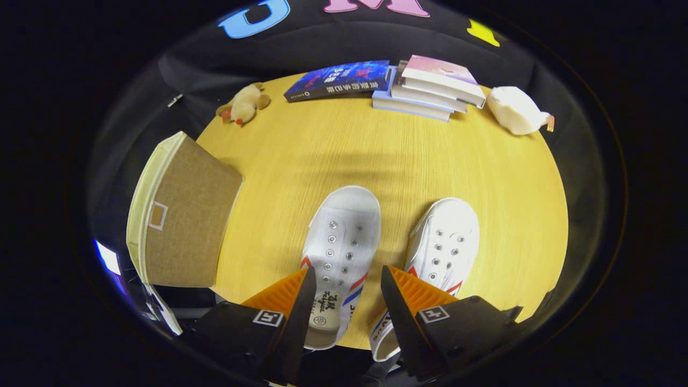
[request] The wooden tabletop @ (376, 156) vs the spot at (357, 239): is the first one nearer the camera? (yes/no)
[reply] no
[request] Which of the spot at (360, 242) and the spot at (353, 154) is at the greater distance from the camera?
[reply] spot at (353, 154)
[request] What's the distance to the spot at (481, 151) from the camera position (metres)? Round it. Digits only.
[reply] 0.25
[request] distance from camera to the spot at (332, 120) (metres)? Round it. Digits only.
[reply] 0.33
